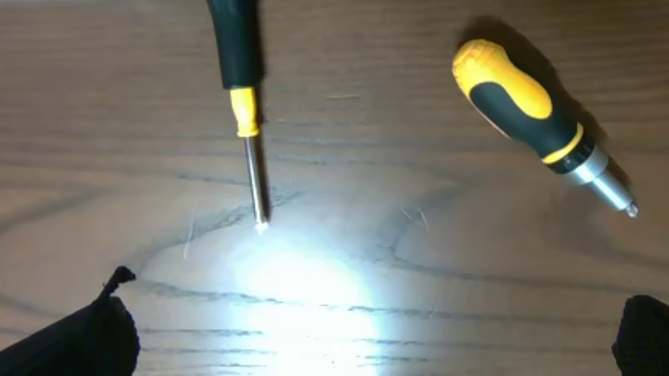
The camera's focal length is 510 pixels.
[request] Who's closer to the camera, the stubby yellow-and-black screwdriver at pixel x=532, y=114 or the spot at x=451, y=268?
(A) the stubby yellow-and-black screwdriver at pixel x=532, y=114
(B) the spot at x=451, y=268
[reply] A
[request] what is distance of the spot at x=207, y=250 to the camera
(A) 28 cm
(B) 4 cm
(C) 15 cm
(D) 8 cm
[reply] A
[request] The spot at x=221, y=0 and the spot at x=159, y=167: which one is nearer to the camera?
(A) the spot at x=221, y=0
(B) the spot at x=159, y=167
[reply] A
